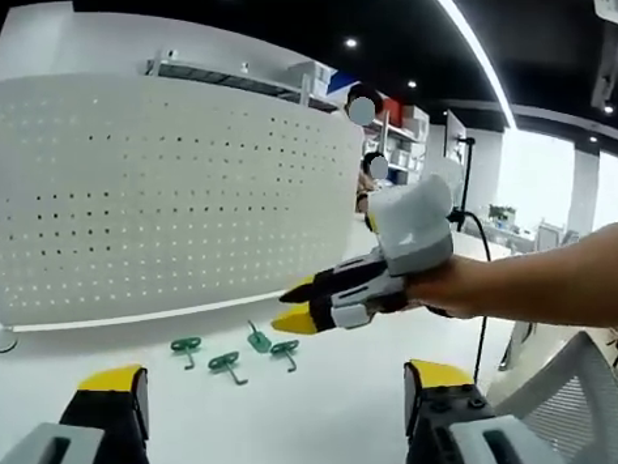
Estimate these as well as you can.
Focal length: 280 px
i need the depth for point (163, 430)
0.195 m.
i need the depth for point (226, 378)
0.299 m.
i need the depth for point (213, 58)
2.419 m.
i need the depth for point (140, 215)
0.335 m.
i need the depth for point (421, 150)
4.629 m.
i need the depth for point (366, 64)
3.536 m.
